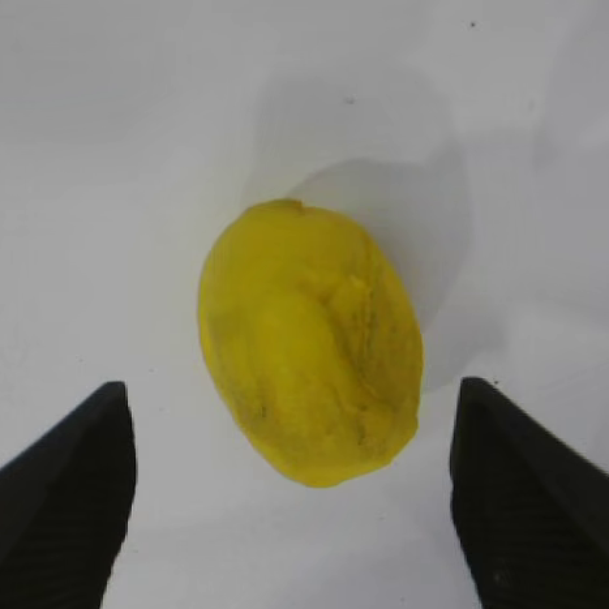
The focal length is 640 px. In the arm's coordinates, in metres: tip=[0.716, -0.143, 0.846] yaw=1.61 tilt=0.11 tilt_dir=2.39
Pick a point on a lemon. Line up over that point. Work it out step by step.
Lemon: pixel (311, 342)
Going straight down, the gripper lands at: (281, 365)
Gap right in the image ≈ 0.007 m
Gap up in the image ≈ 0.005 m
Image right, in the arm's axes = (cos(yaw), sin(yaw)) = (cos(1.61), sin(1.61)) = (-0.039, 0.999)
Image up, in the arm's axes = (-sin(yaw), cos(yaw)) = (-0.999, -0.039)
Move = gap right × image right + gap up × image up = 0.007 × (-0.039, 0.999) + 0.005 × (-0.999, -0.039) = (-0.005, 0.007) m
Target = tip + move = (0.716, -0.143) + (-0.005, 0.007) = (0.711, -0.136) m
Distance to move = √((-0.005)² + 0.007²) = 0.009 m
Already lined up (within 0.02 m)? 0.009 < 0.02, so yes
